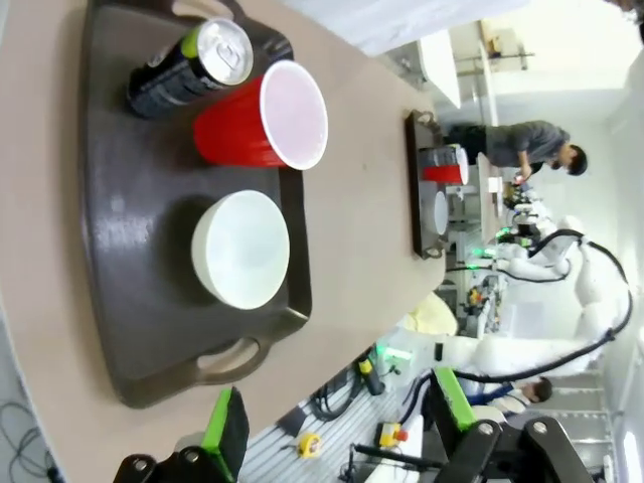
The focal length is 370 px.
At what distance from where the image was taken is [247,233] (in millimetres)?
367

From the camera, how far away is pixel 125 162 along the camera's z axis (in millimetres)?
277

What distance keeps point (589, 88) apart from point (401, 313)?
4.279m

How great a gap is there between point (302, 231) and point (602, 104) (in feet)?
16.215

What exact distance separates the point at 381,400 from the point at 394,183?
729 millimetres

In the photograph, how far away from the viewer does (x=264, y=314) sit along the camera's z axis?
17.27 inches

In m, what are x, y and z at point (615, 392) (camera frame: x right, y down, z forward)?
(3.569, 1.773, 3.135)

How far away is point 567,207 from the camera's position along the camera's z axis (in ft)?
13.111

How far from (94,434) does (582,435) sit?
4.690 metres

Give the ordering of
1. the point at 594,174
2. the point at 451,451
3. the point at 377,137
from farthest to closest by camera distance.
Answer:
the point at 594,174
the point at 377,137
the point at 451,451

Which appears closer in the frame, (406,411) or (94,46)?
(94,46)

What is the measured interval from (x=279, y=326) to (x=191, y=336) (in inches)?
5.06

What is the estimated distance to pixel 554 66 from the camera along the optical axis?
3.381m

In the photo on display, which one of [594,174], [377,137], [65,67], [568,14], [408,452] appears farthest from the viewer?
[594,174]

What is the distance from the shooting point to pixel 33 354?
20.7cm

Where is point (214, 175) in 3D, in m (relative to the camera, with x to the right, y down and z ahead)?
(-0.112, -0.075, 0.367)

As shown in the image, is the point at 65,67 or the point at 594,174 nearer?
the point at 65,67

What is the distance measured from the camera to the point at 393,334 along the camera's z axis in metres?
1.123

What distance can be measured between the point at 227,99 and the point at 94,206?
0.495 ft

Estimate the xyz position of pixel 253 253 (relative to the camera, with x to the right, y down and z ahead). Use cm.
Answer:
(-7.1, 0.6, 37.1)

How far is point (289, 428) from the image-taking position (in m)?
0.694

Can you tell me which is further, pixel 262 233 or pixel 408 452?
pixel 408 452

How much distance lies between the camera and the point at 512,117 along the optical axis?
159.33 inches
